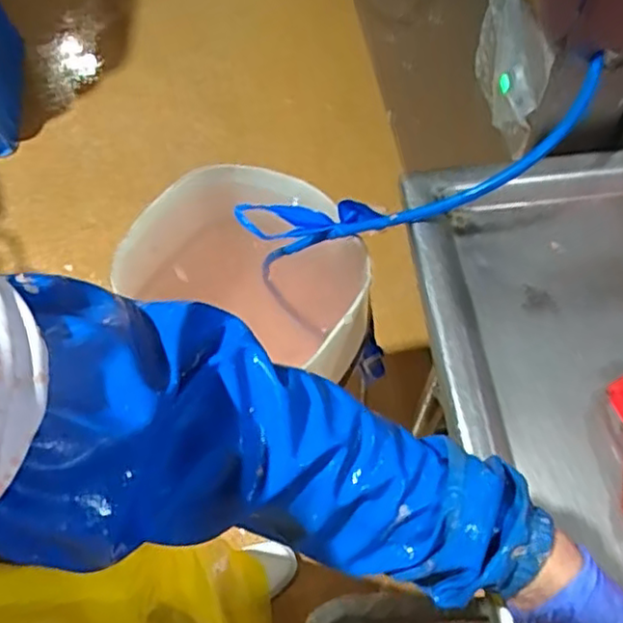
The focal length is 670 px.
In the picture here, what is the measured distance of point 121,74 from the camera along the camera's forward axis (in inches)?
77.88

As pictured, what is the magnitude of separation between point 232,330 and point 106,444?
11.6 centimetres

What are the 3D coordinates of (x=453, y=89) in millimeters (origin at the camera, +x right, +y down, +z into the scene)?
(250, -390, 1169)

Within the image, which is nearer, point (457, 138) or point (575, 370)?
point (575, 370)

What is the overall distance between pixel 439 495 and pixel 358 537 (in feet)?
0.17

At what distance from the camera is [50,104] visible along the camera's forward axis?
201.1cm

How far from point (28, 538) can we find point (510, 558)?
25.1 cm

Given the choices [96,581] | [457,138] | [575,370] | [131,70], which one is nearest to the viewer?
[96,581]

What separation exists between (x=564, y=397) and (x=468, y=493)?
0.30 m

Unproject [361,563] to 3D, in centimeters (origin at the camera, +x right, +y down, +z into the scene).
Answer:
(2.9, 14.7, 38.7)

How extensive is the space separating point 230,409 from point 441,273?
15.59 inches

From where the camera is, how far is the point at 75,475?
264mm

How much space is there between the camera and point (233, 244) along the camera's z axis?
920 millimetres

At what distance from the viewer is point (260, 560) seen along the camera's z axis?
130.6 cm

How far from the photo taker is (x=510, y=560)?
37.1 centimetres

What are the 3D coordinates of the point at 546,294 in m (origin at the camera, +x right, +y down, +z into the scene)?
(0.244, -0.018, 0.692)

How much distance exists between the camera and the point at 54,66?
1978 millimetres

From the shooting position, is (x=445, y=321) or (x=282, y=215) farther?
(x=282, y=215)

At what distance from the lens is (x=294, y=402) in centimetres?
35.1

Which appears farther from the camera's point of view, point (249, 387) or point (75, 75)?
point (75, 75)

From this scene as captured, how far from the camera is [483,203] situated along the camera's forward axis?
737 millimetres

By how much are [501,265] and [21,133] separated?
5.505 ft

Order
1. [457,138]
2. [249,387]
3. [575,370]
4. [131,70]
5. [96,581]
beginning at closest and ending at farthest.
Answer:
[249,387] → [96,581] → [575,370] → [457,138] → [131,70]
